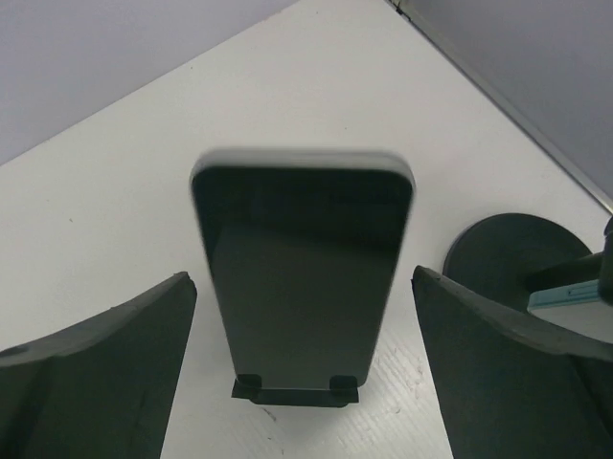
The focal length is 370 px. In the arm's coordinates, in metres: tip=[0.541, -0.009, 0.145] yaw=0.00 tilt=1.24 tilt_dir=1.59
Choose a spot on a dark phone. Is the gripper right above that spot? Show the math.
Dark phone: pixel (303, 263)
Where the gripper would land: (304, 278)
Gap right in the picture ≈ 0.001 m
Gap up in the picture ≈ 0.001 m
Picture right, in the arm's axes = (cos(yaw), sin(yaw)) = (cos(0.00), sin(0.00)) = (1.000, 0.000)
Picture up, in the arm's axes = (-sin(yaw), cos(yaw)) = (0.000, 1.000)
Move = gap right · picture right + gap up · picture up = 0.001 · (1.000, 0.000) + 0.001 · (0.000, 1.000) = (0.001, 0.001) m
Goal = tip + move = (0.541, -0.009) + (0.001, 0.001) = (0.542, -0.008) m
Length of the move = √(0.001² + 0.001²) = 0.001 m
Lined up (within 0.02 m)? 0.001 < 0.02, so yes
